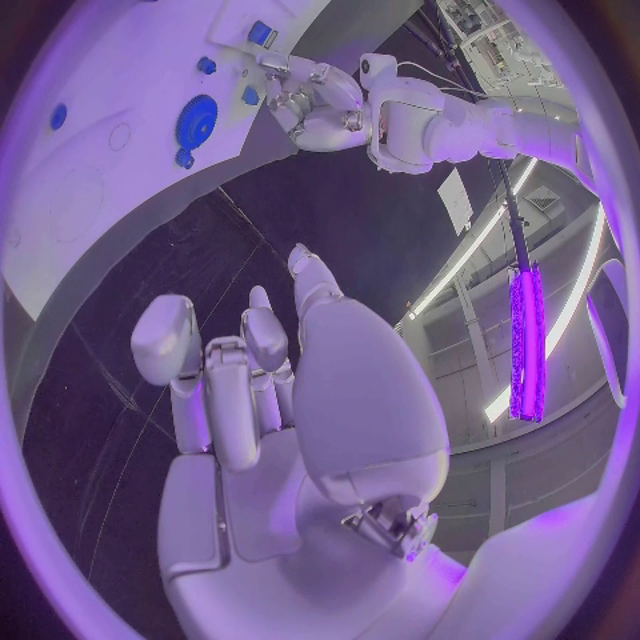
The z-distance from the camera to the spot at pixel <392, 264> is 100.1 cm.
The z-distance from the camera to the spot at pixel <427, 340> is 239.8 cm.
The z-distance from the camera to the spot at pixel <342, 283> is 100.4 cm.
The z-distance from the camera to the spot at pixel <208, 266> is 70.7 cm.
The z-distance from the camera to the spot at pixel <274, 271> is 92.7 cm.
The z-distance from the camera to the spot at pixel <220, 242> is 75.4 cm.
